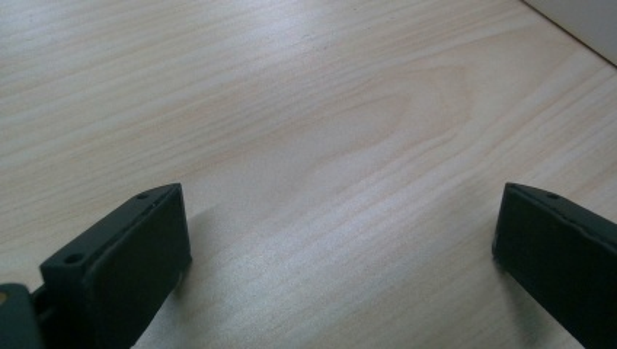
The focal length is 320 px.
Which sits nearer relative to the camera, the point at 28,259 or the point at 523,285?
the point at 523,285

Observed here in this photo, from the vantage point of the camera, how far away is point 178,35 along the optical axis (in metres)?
0.159

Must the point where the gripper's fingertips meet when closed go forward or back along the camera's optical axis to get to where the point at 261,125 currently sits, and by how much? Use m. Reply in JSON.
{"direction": "forward", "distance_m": 0.025}

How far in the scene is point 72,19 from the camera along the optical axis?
16.3 cm

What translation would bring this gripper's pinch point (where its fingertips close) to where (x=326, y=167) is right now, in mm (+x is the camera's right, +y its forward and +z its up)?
(-3, 17, 9)

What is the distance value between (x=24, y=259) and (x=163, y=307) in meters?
0.067

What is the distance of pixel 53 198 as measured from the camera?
0.400 ft

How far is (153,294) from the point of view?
0.074 m

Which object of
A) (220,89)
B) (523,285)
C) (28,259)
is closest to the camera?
(523,285)

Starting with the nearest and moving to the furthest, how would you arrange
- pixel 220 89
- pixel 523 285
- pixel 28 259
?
pixel 523 285, pixel 28 259, pixel 220 89

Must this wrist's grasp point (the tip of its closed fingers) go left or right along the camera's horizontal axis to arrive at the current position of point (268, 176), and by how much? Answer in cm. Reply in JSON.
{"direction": "left", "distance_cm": 2.6}

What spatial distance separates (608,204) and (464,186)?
57mm

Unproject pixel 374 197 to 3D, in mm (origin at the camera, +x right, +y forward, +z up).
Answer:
(27, 124, -9)

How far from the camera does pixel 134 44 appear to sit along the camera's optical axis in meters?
0.156

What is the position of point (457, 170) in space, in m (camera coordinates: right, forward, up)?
(0.062, 0.130, 0.001)

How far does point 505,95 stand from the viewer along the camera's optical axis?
0.482ft

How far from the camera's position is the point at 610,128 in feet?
0.460

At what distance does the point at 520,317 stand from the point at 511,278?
0.013 metres

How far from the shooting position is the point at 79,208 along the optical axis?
0.120 meters

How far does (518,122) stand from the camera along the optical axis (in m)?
0.141

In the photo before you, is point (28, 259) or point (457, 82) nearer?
point (28, 259)

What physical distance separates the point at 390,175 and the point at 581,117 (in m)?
0.096

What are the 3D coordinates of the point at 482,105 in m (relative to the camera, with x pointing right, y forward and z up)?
(0.081, 0.144, 0.032)

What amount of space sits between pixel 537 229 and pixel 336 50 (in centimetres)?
11.7

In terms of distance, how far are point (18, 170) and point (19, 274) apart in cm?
4.3

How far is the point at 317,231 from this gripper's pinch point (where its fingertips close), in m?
0.017
